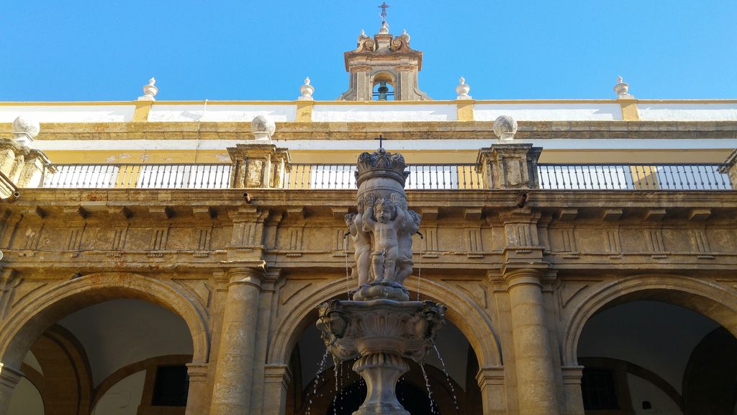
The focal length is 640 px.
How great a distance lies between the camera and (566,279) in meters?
10.0

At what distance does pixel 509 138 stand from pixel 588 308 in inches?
125

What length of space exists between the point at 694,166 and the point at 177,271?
9.62m

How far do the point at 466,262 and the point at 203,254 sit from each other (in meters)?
4.21

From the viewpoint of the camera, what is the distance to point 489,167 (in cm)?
1077

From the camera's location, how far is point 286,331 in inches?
384

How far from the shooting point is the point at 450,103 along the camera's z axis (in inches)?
602

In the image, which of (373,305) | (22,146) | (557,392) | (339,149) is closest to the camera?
(373,305)

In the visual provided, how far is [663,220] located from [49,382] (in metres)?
11.9

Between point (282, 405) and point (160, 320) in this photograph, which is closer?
point (282, 405)

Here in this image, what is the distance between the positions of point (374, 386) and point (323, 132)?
9.48 metres

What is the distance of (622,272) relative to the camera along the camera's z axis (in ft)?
32.7

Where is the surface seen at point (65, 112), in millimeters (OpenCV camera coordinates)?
(-7321, -2301, 15359)

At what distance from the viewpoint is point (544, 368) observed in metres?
8.96

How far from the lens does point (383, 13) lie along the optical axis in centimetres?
2109

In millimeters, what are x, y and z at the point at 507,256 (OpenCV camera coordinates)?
(2138, 761, 9820)

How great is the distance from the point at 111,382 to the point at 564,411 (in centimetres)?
905

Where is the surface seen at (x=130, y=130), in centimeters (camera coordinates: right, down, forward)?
(-546, -176, 1462)

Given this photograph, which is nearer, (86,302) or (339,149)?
(86,302)

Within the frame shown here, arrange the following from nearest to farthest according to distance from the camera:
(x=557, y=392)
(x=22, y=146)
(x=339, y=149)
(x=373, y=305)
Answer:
(x=373, y=305)
(x=557, y=392)
(x=22, y=146)
(x=339, y=149)

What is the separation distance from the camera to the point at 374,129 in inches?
569

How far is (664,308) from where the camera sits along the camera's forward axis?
12031 millimetres

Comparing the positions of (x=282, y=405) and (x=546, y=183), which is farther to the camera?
(x=546, y=183)
